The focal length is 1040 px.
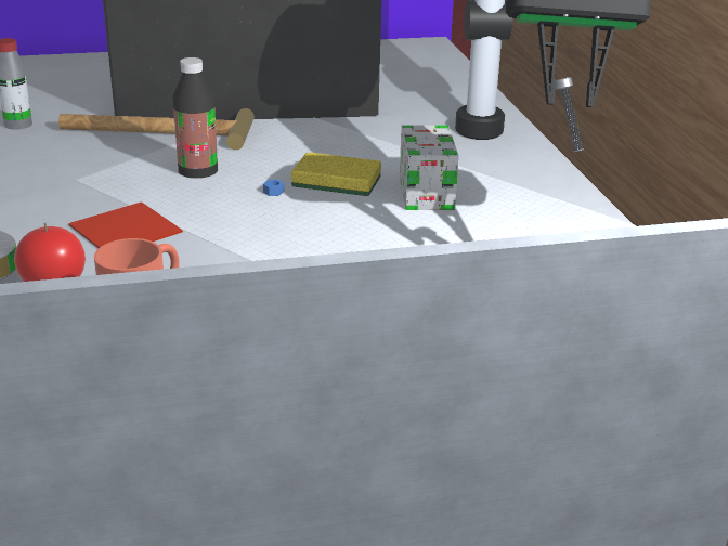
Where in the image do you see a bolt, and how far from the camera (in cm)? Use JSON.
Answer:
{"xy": [570, 113], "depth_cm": 111.4}

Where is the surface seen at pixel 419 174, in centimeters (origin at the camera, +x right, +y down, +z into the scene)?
(7.5, -13.2, 139.5)

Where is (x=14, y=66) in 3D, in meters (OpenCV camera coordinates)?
(-0.537, -0.317, 1.603)

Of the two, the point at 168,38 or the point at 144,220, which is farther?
the point at 168,38

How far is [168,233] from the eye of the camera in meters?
1.340

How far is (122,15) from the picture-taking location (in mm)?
1596

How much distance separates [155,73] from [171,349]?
0.811 meters

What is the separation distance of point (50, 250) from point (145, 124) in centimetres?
50.0

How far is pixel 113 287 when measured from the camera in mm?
905

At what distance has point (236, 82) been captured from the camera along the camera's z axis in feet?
5.484

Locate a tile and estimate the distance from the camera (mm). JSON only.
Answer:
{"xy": [126, 225], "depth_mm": 1356}

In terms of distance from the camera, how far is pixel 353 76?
5.552 feet

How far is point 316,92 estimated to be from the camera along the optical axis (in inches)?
66.83

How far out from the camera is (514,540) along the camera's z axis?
117.3 cm

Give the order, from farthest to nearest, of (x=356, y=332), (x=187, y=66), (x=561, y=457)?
(x=187, y=66) > (x=561, y=457) > (x=356, y=332)

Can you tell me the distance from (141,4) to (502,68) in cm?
80.5

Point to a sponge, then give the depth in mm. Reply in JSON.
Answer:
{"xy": [336, 173], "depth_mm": 1462}

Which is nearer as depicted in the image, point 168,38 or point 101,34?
point 168,38

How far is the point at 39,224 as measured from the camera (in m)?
1.362

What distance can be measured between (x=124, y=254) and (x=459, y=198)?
0.509m

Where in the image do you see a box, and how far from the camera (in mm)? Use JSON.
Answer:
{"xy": [428, 167], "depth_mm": 1390}
